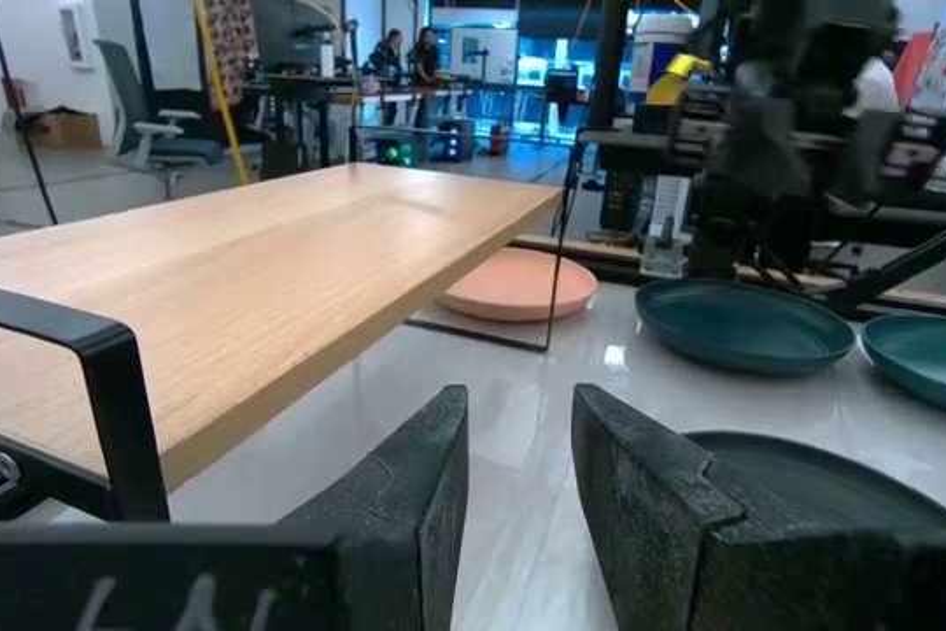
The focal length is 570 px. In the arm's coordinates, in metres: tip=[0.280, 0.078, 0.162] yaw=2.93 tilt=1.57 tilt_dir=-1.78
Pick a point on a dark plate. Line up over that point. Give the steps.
Dark plate: at (847, 493)
Spot straight below the gripper: (510, 546)
Error right in the image ≈ 0.215 m
Error up in the image ≈ 0.178 m
Image right, in the arm's axes = (cos(yaw), sin(yaw)) = (cos(2.93), sin(2.93)) = (-0.978, 0.210)
Image up, in the arm's axes = (-sin(yaw), cos(yaw)) = (-0.210, -0.978)
Move = error right × image right + error up × image up = 0.215 × (-0.978, 0.210) + 0.178 × (-0.210, -0.978) = (-0.248, -0.129) m
New position = tip + move = (0.280, 0.078) + (-0.248, -0.129) = (0.032, -0.051) m
Length of the move = √((-0.248)² + (-0.129)²) = 0.280 m
Lined up before the move (within 0.02 m)? 0.280 ≥ 0.02, so no
